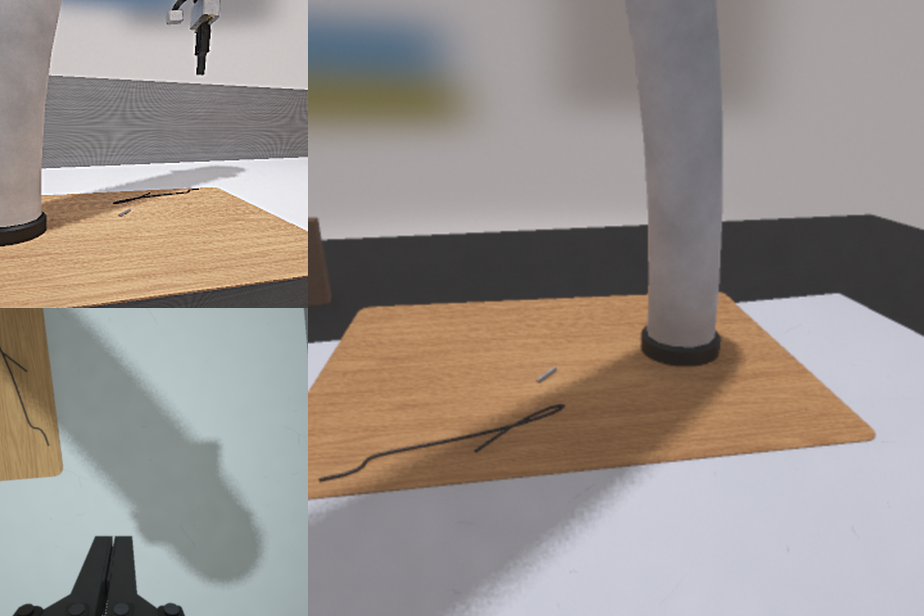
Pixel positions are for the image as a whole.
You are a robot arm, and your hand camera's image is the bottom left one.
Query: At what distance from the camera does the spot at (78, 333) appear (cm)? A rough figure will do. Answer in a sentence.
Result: Along the camera's viewing axis, the spot at (78, 333) is 35 cm out.
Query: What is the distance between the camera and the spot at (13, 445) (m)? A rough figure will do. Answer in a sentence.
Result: The distance from the camera to the spot at (13, 445) is 0.36 m.
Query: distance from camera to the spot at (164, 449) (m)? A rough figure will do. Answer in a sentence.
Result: The depth of the spot at (164, 449) is 0.38 m.
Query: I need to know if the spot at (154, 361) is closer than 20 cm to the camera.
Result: no
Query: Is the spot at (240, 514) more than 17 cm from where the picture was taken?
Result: yes
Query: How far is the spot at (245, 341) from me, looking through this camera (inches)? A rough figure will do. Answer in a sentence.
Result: Along the camera's viewing axis, the spot at (245, 341) is 15 in out.
